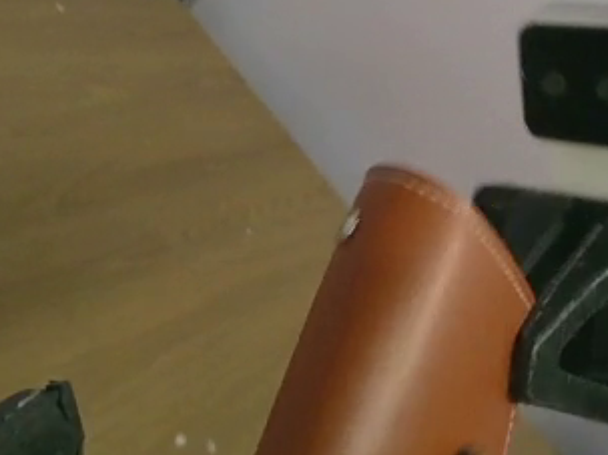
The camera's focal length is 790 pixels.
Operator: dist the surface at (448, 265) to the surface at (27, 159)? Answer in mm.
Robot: 515 mm
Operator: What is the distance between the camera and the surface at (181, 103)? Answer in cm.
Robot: 77.2 cm
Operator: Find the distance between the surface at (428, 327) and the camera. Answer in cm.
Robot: 14.8 cm
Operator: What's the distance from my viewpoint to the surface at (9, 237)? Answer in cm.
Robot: 55.6 cm
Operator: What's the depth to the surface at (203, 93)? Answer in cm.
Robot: 80.7 cm
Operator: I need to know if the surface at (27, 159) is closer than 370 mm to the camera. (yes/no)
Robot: No
